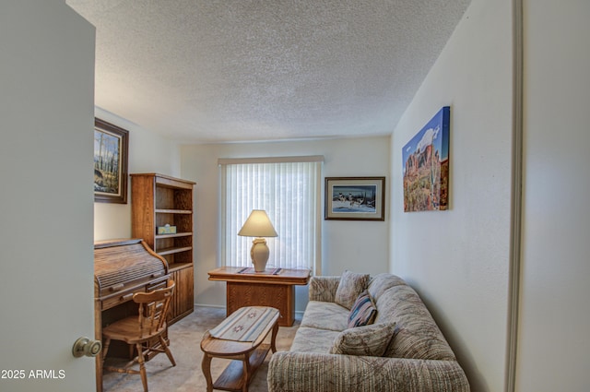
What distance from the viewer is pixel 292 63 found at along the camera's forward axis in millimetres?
1832

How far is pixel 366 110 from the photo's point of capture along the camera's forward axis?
2.74 metres

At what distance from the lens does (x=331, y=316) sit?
2555 mm

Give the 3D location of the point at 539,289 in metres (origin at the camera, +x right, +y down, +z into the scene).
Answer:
(0.76, 0.29, 0.85)

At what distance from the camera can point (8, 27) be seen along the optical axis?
25.9 inches

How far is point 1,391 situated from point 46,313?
0.18 meters

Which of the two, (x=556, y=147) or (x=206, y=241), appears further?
(x=206, y=241)

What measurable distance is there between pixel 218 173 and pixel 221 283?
1.66 metres

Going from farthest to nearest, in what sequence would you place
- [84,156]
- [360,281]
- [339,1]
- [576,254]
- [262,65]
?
[360,281]
[262,65]
[339,1]
[84,156]
[576,254]

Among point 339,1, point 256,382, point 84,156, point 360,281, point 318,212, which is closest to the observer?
point 84,156

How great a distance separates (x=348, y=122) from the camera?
10.3 feet

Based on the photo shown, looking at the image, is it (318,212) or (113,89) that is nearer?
(113,89)

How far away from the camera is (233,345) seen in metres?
2.00

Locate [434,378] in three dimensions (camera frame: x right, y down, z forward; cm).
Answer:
(61, 79, 118)

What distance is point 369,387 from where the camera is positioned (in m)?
1.22

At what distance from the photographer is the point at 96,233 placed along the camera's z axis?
2.75 meters

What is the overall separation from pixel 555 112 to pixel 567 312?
0.56 m

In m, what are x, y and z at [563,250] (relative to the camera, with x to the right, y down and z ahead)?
(0.75, 0.15, 0.75)

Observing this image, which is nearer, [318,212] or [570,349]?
[570,349]

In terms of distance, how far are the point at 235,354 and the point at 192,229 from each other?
236 centimetres

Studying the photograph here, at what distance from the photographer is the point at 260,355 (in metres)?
2.49

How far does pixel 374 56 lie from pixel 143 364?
2.86 m

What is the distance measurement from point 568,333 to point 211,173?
407 centimetres
